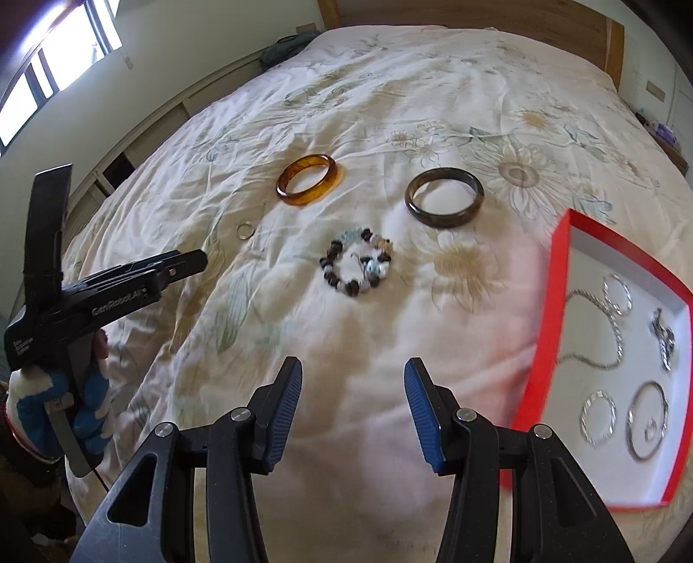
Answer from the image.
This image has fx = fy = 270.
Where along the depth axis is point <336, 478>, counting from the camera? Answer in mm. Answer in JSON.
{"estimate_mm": 146}
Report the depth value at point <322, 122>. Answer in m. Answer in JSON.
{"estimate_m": 0.323}
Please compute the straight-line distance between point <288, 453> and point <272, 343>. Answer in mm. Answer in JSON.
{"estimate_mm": 88}
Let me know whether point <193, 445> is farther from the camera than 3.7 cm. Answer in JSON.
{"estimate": true}
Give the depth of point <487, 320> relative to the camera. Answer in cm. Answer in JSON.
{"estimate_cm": 17.7}
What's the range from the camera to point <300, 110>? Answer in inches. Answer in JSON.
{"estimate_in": 16.3}
